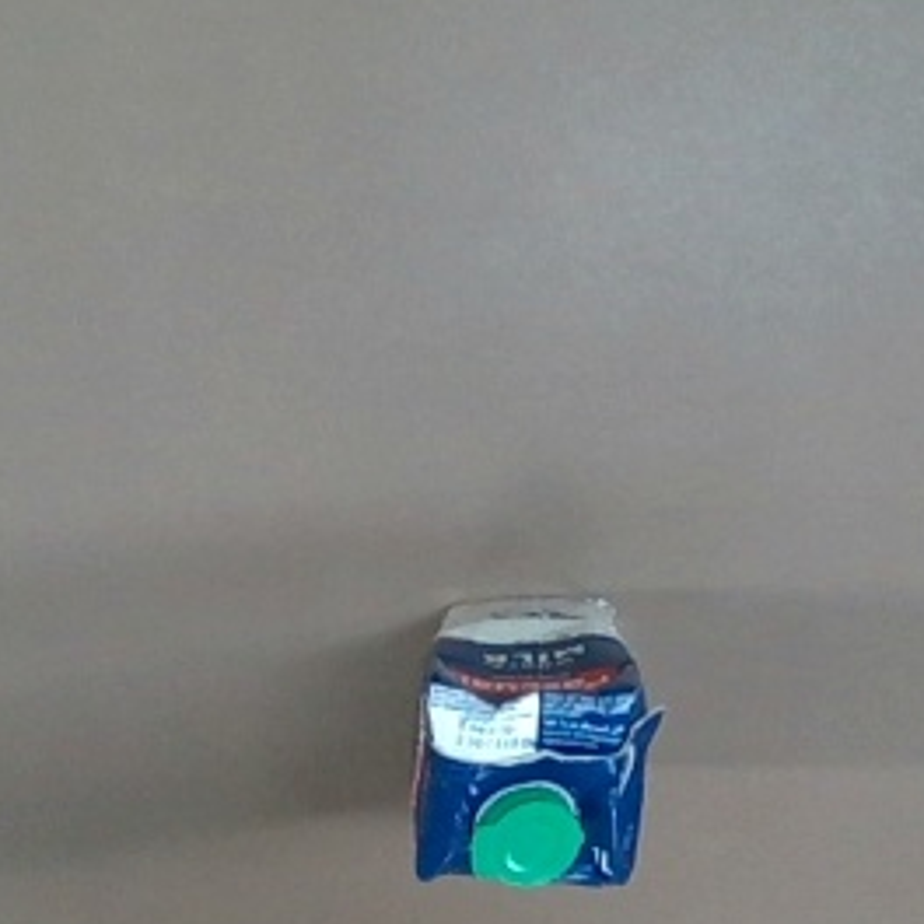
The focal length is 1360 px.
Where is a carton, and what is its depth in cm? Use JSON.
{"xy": [533, 750], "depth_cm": 40.8}
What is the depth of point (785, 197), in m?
0.563
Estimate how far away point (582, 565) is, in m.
0.600
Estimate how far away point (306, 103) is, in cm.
55.9
